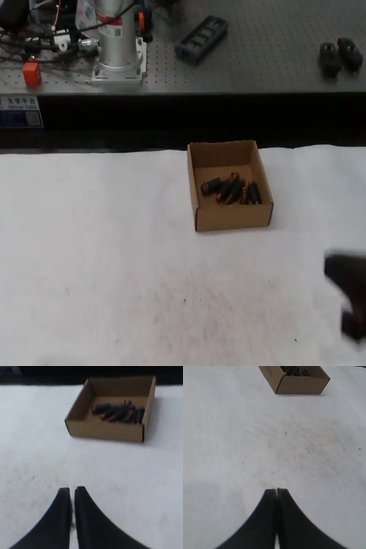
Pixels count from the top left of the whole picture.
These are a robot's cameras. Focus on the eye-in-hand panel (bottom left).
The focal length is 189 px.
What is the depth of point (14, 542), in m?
0.287
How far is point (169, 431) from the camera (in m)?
0.339
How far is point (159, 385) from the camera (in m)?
0.444
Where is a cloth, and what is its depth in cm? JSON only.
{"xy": [3, 442], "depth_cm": 45.9}
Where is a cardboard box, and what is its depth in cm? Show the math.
Location: (104, 431)
Edges: (74, 403), (150, 409)
Size in the image = sqrt((150 - 74)^2 + (409 - 403)^2) = 76 px
Physical size: about 15.4 cm
Distance = focal length * physical size / size in the image = 189 * 15.4 / 76 = 38.3 cm
